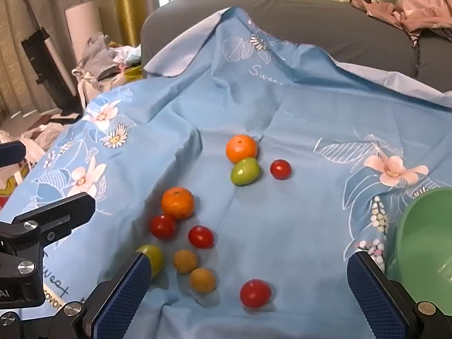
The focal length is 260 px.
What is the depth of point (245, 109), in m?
0.439
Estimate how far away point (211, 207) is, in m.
0.334
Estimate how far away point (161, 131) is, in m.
0.431
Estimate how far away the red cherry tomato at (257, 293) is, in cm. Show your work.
True span ≈ 3.0 cm
Edge pixels: (239, 293), (271, 293)
Apparent span = 271 − 239 = 32 px
Depth = focal length × true span ÷ apparent span = 260 × 3.0 ÷ 32 = 24.4 cm
